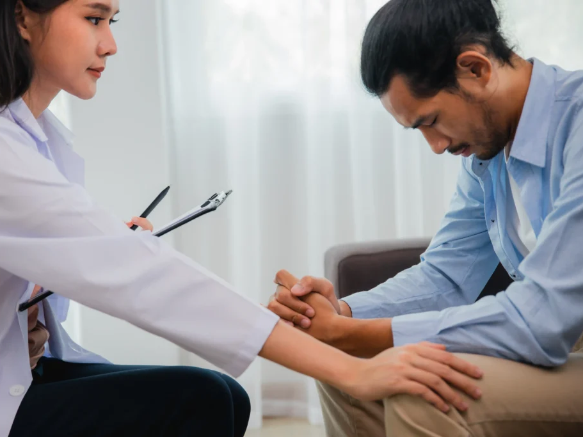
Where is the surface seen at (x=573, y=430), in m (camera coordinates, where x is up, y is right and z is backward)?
(-0.30, 0.40, -0.93)

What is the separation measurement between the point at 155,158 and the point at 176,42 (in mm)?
413

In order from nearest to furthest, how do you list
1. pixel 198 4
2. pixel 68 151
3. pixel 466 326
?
pixel 466 326 → pixel 68 151 → pixel 198 4

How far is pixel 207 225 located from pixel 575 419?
5.22ft

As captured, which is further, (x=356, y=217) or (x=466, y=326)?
(x=356, y=217)

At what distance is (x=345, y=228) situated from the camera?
234cm

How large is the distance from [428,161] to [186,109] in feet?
2.91

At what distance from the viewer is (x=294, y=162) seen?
2.32 m

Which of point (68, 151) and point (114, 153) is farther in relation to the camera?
point (114, 153)

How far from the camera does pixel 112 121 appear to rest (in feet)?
7.44

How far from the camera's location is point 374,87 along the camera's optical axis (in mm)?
1183

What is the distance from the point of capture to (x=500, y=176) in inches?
49.8

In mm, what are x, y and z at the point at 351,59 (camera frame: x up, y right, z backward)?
(557, 210, -2259)

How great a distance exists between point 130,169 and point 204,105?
35cm

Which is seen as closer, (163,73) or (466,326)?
(466,326)

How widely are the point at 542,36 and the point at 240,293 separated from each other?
1.86 meters

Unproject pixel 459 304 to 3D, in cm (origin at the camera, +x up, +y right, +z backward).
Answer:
(-19, 37, -145)

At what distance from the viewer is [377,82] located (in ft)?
3.81

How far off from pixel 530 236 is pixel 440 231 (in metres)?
0.23

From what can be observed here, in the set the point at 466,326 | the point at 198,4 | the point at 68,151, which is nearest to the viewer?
the point at 466,326

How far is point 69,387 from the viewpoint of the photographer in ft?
3.31

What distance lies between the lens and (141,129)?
2272 millimetres

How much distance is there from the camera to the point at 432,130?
1184 millimetres
